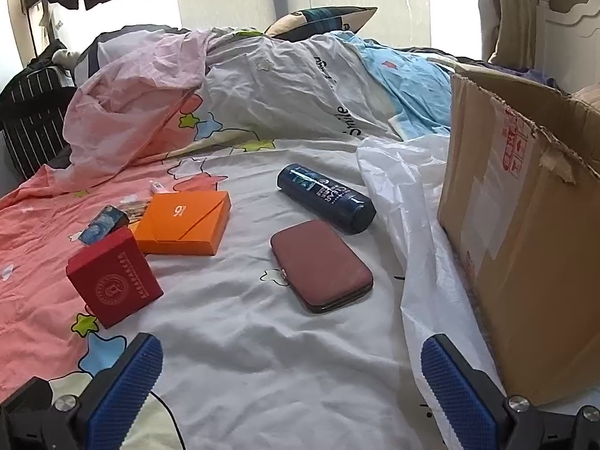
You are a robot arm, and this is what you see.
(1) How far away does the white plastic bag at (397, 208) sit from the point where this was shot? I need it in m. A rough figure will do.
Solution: Somewhere near 0.25 m.
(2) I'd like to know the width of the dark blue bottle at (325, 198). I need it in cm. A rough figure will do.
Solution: 4 cm
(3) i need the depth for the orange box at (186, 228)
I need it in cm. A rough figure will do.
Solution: 31 cm.
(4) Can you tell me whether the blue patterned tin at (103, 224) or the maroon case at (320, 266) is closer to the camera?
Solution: Should be the maroon case.
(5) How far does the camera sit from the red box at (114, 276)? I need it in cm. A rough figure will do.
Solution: It's about 23 cm away.
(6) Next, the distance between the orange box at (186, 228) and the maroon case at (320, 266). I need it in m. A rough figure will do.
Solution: Best guess: 0.15 m.
